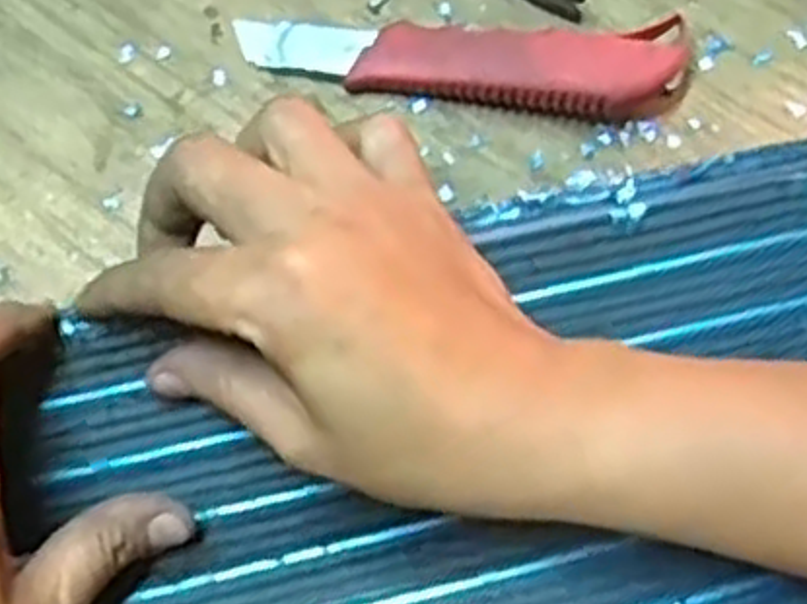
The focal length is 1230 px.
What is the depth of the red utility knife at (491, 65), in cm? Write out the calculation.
Edge pixels: (247, 62), (692, 57)
Real span across the view ~ 16.0 cm
Span in the image = sqrt((692 - 247)**2 + (62 - 57)**2) = 445 px
Distance from the camera = focal length * real span / span in the image = 1230 * 16.0 / 445 = 44.2 cm
